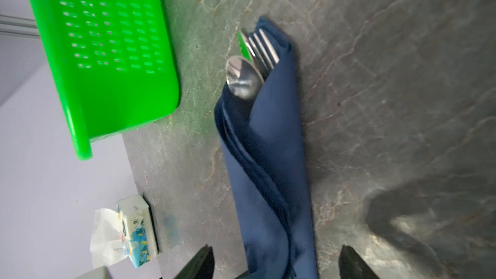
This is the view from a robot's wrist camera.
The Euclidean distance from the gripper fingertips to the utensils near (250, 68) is 10.2 cm.
